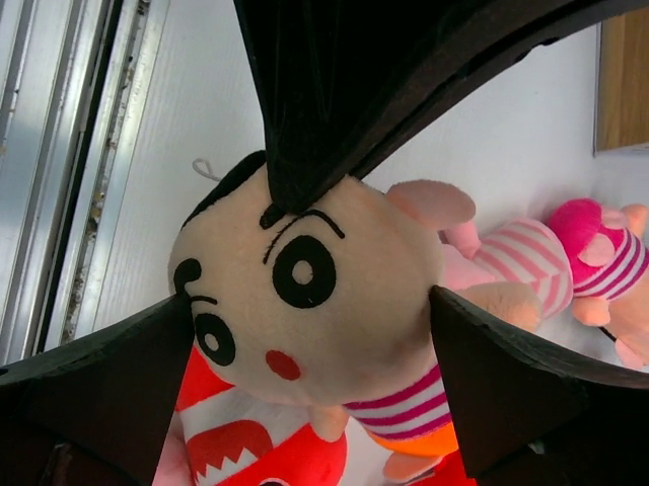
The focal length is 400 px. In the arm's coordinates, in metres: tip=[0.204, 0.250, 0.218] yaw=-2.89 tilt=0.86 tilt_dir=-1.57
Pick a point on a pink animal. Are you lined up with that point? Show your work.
Pink animal: pixel (600, 237)
Spot straight below the gripper: (312, 297)
Offset right in the image ≈ 0.286 m
Offset up in the image ≈ 0.014 m
Image right, in the arm's axes = (cos(yaw), sin(yaw)) = (cos(-2.89), sin(-2.89)) = (-0.969, -0.249)
Image up, in the arm's axes = (-sin(yaw), cos(yaw)) = (0.249, -0.969)
Move = offset right × image right + offset up × image up = 0.286 × (-0.969, -0.249) + 0.014 × (0.249, -0.969) = (-0.274, -0.085) m
Goal = tip + move = (0.204, 0.250) + (-0.274, -0.085) = (-0.070, 0.165) m
Length of the move = √((-0.274)² + (-0.085)²) = 0.287 m
Lined up (within 0.02 m)? 0.287 ≥ 0.02, so no
